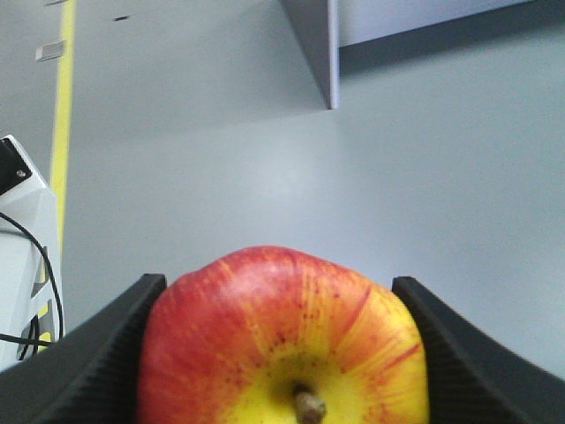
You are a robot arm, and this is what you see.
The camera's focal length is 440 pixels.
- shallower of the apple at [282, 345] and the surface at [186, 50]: the apple at [282, 345]
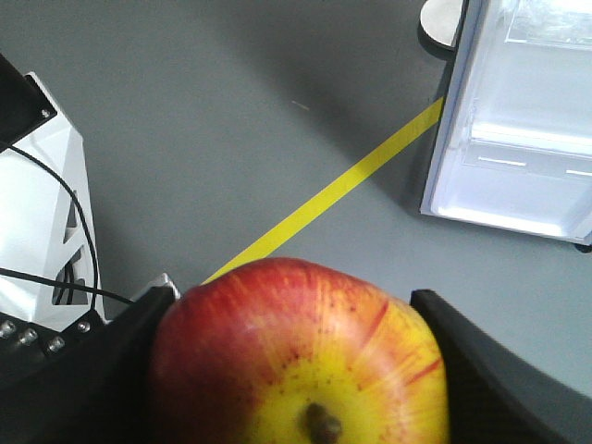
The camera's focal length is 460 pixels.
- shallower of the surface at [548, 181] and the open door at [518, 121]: the open door at [518, 121]
